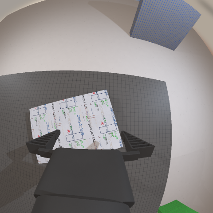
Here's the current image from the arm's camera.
camera to the book at column 78, row 123 distance pls
7.8 inches from the camera.

Camera-to-surface at column 103, row 34 range?
The camera is 47.8 inches from the surface at column 103, row 34.

How far from the surface at column 58, row 26 is the book at column 78, row 123?
My estimate is 75.0 inches.

I want to know how far the surface at column 18, row 60 is from the camera.
The depth is 37.2 inches.

i need the depth for the surface at column 58, row 26
The camera is 47.8 inches from the surface at column 58, row 26.

Compute the depth of the surface at column 62, row 68 in camera coordinates.
I'd estimate 38.5 inches.

Could you tell me how far apart the surface at column 56, row 48 and the surface at column 49, row 119 really are?
Somewhere around 50.8 inches.

